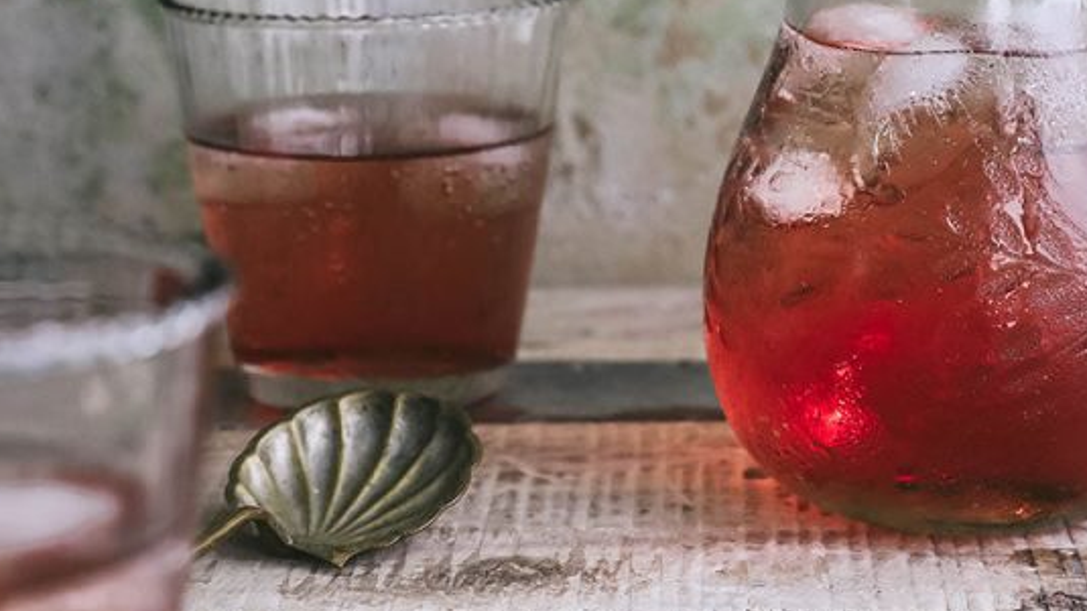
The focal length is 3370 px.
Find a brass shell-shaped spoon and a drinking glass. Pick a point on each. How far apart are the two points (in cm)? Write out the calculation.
Brass shell-shaped spoon: pixel (350, 473), depth ≈ 71.1 cm
Drinking glass: pixel (372, 169), depth ≈ 76.2 cm
Offset in the image plane ≈ 6.1 cm
Depth offset = 76.2 - 71.1 = 5.1 cm
Total distance = √(offset in the image plane² + depth offset²) = √(6.1² + 5.1²) = 8.0 cm
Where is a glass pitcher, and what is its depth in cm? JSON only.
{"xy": [968, 151], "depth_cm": 68.1}
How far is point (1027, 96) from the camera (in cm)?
68.6
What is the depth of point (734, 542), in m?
0.70
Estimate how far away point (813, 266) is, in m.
0.69
